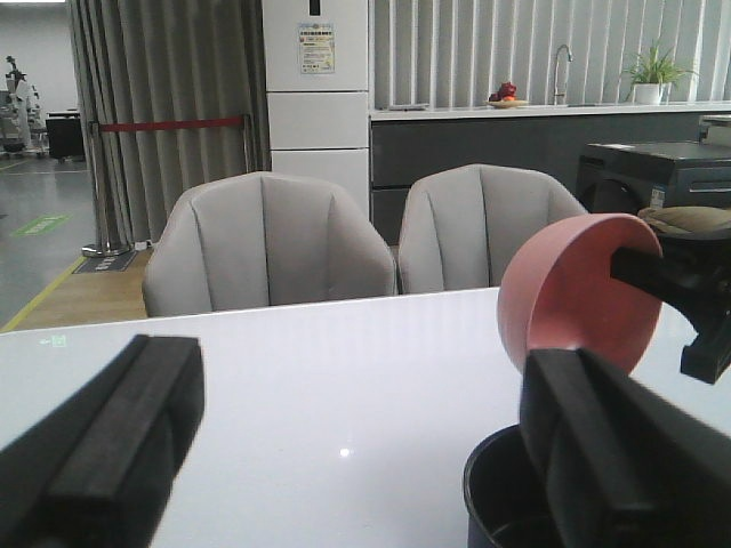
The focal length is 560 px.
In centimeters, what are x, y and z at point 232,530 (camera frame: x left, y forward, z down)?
(10.8, 45.4, 22.7)

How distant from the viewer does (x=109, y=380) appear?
9.4cm

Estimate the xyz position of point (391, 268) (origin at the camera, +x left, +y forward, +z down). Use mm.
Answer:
(-50, 1135, 41)

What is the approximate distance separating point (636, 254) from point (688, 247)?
0.032 m

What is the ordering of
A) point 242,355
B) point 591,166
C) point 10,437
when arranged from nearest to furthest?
point 10,437
point 242,355
point 591,166

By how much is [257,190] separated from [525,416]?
44.79 inches

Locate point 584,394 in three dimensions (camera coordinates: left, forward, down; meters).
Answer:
(-0.037, 0.095, 0.025)

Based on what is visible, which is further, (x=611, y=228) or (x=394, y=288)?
(x=394, y=288)

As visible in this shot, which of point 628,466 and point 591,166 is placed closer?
point 628,466

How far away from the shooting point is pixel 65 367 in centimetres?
71.4

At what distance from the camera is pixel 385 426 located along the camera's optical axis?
1.934 ft

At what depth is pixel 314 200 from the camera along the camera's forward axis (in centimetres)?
119.9

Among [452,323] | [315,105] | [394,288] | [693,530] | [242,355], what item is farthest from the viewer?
[315,105]

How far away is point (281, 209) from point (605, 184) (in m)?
1.566

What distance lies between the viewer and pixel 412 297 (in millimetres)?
945

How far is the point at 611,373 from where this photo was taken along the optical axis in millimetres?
94

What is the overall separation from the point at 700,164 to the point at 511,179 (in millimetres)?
1013

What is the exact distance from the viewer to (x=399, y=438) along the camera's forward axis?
22.32 inches

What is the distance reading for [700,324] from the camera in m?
0.353

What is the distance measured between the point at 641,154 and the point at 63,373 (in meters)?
2.024

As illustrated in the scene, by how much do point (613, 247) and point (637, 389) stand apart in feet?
1.117

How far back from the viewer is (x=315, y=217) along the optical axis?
1.190m

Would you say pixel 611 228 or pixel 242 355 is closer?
pixel 611 228
